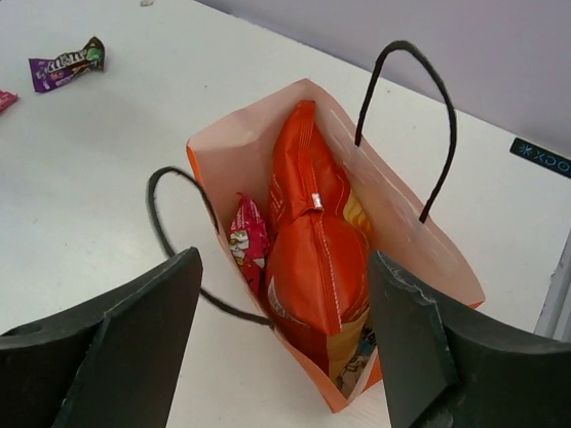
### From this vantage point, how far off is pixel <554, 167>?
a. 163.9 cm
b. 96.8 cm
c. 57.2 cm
c

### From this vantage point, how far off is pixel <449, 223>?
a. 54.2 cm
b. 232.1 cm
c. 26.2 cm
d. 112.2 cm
a

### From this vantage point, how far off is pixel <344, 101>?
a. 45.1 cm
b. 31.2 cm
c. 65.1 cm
c

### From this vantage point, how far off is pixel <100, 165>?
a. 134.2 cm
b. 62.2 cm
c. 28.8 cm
b

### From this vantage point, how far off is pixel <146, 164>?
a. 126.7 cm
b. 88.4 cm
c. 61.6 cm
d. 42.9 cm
c

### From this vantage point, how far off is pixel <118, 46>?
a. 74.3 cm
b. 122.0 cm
a

